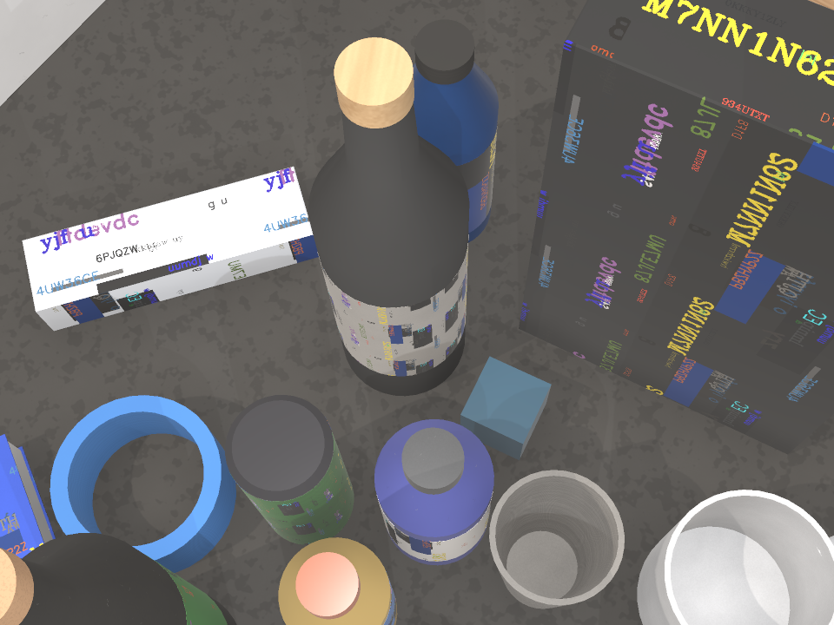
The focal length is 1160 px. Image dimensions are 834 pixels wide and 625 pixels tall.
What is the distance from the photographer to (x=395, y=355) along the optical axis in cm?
63.4

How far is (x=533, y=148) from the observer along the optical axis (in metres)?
0.764

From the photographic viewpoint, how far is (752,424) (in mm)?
672

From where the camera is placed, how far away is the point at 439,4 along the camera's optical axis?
0.806 meters

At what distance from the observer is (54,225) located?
0.754 meters

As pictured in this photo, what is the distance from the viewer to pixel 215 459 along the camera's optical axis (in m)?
0.646

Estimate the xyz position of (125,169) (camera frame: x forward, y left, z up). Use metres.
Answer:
(0.767, 0.193, 0.094)

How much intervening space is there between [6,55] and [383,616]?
634 millimetres

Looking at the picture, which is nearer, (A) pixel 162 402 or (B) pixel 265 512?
(B) pixel 265 512

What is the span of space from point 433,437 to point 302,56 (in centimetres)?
34.4

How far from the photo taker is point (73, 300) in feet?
2.285

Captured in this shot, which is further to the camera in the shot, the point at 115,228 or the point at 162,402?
the point at 115,228

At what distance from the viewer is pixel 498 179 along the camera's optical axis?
757 millimetres

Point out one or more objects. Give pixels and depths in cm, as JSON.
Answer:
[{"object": "box", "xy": [168, 249], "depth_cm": 70.6}, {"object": "cup", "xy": [556, 539], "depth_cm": 66.9}]

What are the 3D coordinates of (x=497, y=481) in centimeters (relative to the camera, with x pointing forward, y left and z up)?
(68.6, -4.8, -10.0)

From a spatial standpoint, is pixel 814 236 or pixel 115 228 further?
pixel 115 228

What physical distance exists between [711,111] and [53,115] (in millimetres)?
508

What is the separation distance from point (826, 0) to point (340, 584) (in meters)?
0.570
